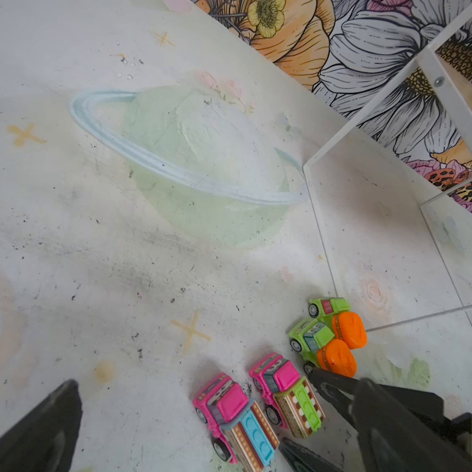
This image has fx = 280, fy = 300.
(1) How far is the car located at (244, 436) displaced sideways from the gripper fingers in millimeters? No need to be exact.
Solution: 16 right
(2) Would the hand remain short of the car located at (244, 436) following a 15 mm forward move along its axis?
Solution: yes
